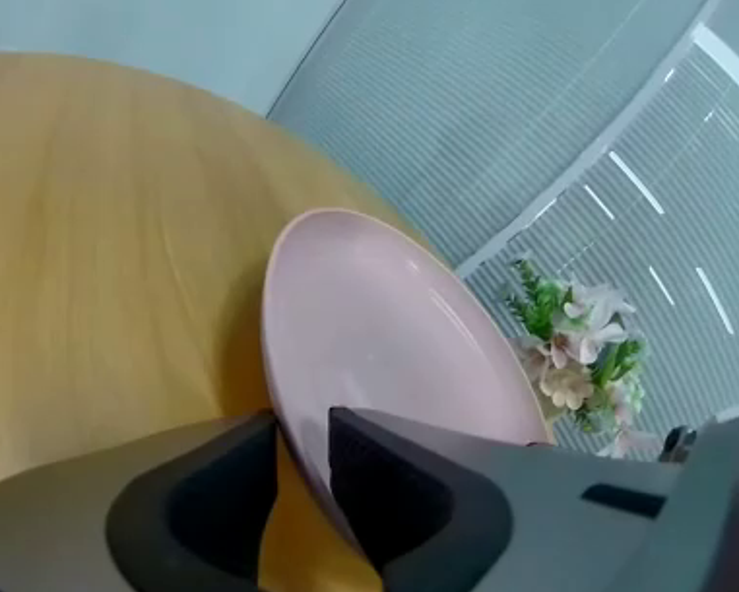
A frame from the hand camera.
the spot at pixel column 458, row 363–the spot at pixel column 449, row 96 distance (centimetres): 90.8
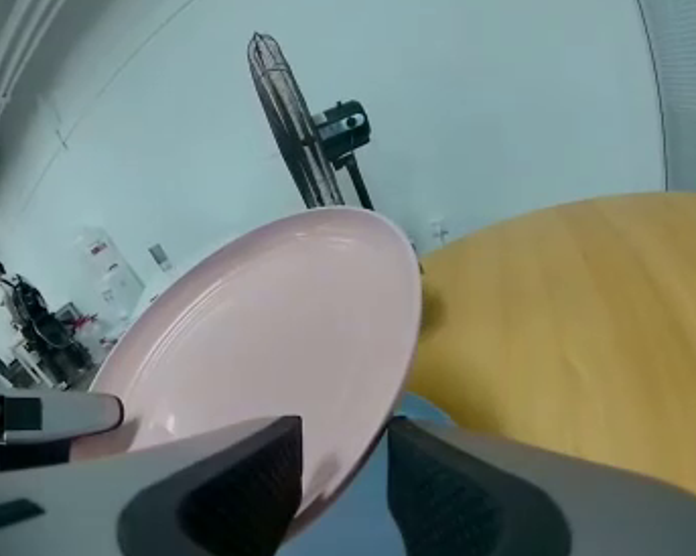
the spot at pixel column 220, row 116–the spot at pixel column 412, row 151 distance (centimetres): 113.7
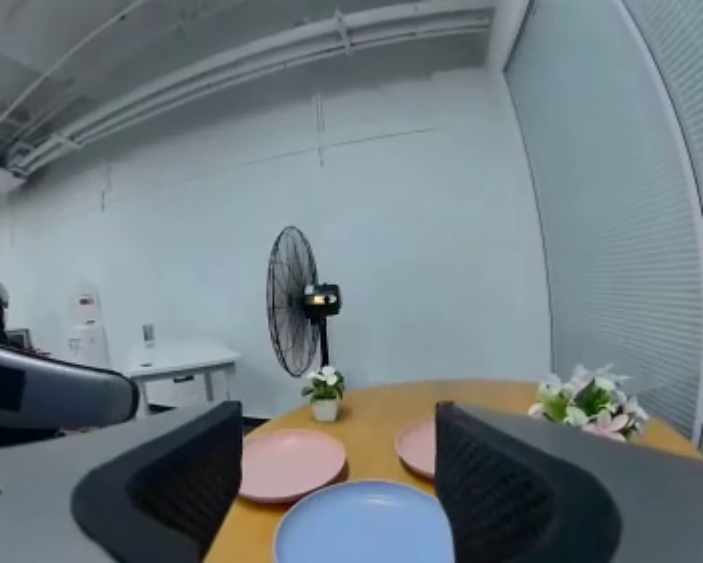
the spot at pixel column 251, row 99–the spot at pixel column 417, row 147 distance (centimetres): 150.5
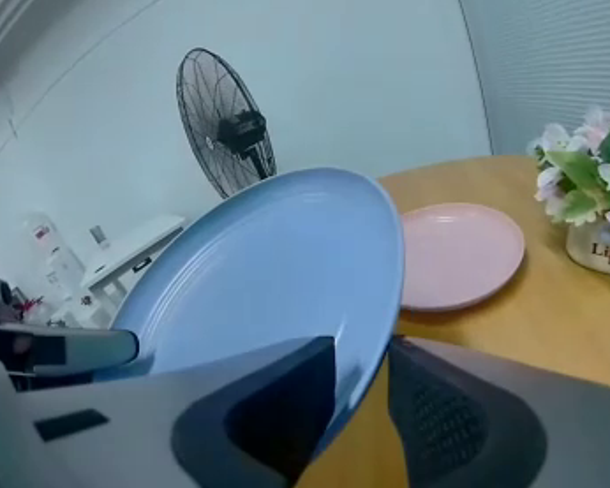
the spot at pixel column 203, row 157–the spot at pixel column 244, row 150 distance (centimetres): 19.1
